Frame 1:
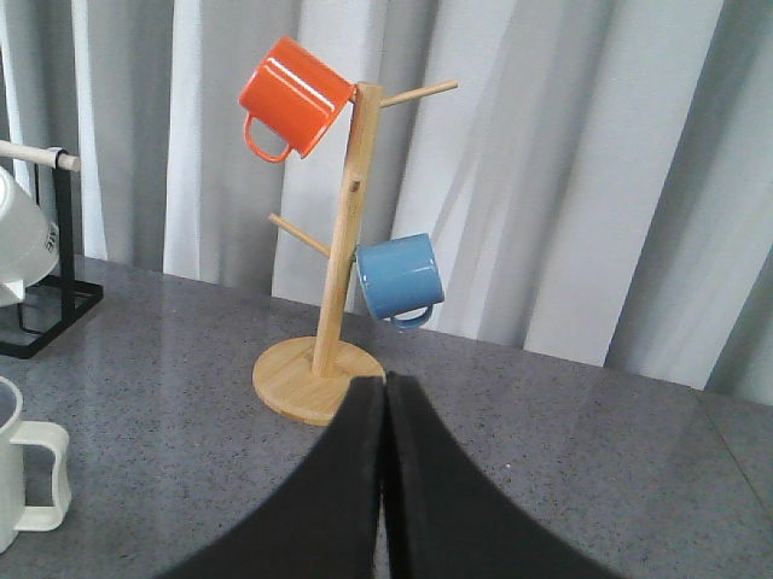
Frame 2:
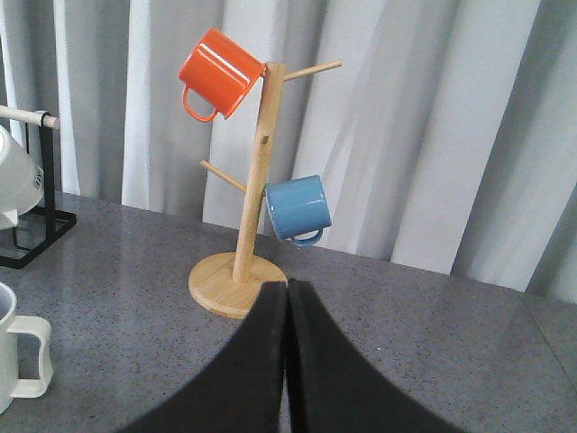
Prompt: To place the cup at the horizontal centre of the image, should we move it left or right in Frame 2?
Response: right

